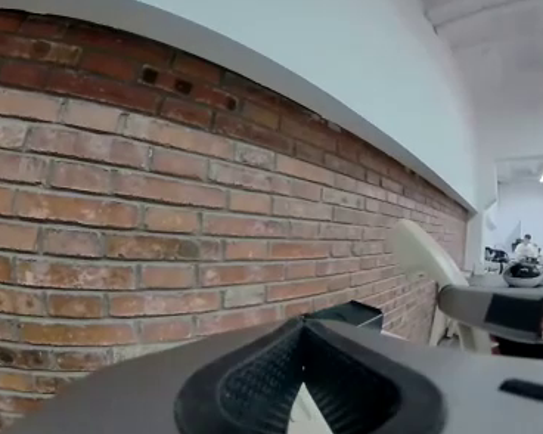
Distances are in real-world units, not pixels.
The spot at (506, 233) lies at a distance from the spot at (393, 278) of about 6.048 metres.
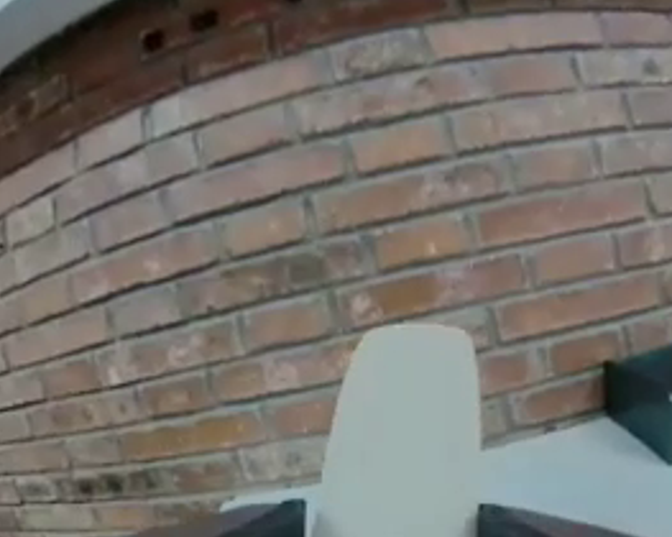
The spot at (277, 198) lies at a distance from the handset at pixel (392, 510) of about 0.418 metres.
